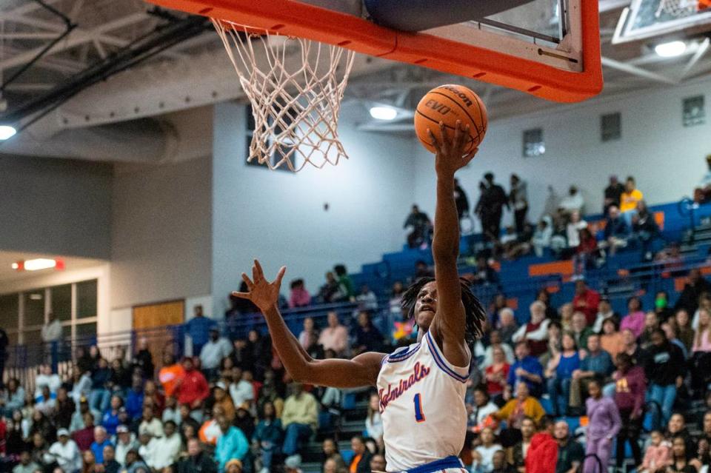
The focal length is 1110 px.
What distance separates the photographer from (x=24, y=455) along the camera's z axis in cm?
1622

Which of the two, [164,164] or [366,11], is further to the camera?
[164,164]

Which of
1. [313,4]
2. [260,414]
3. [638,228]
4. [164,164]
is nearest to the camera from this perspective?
[313,4]

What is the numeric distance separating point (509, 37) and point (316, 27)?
46.4 inches

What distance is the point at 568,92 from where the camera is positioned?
19.3 ft

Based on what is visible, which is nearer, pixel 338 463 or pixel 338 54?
pixel 338 54

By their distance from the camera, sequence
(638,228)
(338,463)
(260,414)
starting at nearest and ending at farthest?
(338,463) → (260,414) → (638,228)

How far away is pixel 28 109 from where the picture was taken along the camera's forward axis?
17.9m

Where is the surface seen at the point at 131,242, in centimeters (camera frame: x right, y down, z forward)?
(-445, 12, 2206)

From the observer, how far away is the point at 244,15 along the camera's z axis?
4.89 m

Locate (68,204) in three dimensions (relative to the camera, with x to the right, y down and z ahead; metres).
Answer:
(-5.61, -0.62, 21.73)

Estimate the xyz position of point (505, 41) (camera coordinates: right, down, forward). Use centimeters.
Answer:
(78, -101, 576)

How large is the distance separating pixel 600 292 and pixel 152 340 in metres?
8.80

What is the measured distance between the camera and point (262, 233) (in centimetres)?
2116

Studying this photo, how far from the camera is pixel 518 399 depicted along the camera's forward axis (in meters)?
12.2

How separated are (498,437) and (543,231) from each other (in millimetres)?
7864

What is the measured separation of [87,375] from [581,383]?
9211 mm

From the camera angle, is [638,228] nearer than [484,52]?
No

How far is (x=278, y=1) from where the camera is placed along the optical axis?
16.5 feet

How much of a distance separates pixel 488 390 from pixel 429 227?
8705 millimetres

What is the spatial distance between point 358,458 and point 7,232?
11323 mm

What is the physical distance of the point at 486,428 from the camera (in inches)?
457

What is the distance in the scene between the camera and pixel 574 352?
12.6 m
